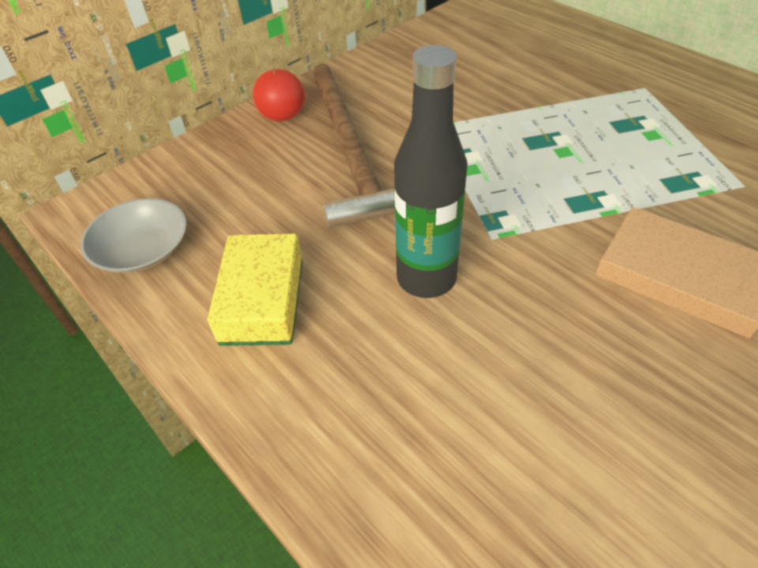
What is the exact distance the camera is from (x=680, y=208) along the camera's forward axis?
633 millimetres

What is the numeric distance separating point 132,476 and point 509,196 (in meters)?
1.190

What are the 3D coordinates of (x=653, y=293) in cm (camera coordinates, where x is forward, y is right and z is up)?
(54.9, 25.6, -0.8)

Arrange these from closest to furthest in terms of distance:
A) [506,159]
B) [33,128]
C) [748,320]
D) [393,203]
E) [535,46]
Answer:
1. [748,320]
2. [393,203]
3. [506,159]
4. [33,128]
5. [535,46]

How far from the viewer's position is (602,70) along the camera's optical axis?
81.8cm

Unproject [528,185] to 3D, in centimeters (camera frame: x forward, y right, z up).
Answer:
(66.6, 16.9, 11.1)

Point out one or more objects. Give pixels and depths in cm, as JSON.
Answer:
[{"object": "bottle", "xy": [429, 181], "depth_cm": 45.9}, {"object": "bowl", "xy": [133, 235], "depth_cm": 63.2}]

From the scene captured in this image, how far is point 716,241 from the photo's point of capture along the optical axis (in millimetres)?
568

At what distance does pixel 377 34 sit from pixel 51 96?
61.0 centimetres

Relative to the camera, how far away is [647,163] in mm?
683

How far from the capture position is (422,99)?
1.386ft

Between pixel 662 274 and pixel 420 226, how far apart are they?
9.28 inches

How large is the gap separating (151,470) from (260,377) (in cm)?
106.8

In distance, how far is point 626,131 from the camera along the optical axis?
725mm

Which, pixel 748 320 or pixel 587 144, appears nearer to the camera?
pixel 748 320

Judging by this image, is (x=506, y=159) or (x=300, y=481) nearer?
(x=300, y=481)

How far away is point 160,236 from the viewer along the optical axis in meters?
0.630

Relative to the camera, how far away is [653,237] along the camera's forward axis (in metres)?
0.575
